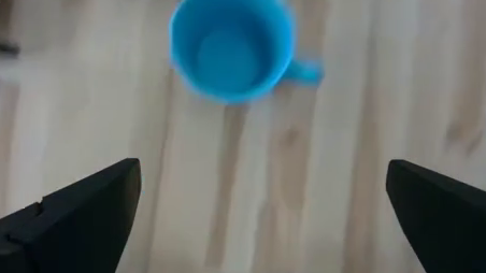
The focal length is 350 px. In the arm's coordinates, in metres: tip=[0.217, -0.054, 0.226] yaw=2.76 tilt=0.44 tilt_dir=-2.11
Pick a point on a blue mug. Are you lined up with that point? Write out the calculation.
Blue mug: at (232, 36)
Going straight down, the gripper lands at: (228, 153)
Offset right in the image ≈ 0.003 m
Offset up in the image ≈ 0.111 m
Image right, in the arm's axes = (cos(yaw), sin(yaw)) = (cos(2.76), sin(2.76)) = (-0.928, 0.372)
Image up, in the arm's axes = (-sin(yaw), cos(yaw)) = (-0.372, -0.928)
Move = offset right × image right + offset up × image up = 0.003 × (-0.928, 0.372) + 0.111 × (-0.372, -0.928) = (-0.044, -0.102) m
Goal = tip + move = (0.217, -0.054) + (-0.044, -0.102) = (0.173, -0.156) m
Length of the move = √((-0.044)² + (-0.102)²) = 0.111 m
Lined up (within 0.02 m)? 0.111 ≥ 0.02, so no
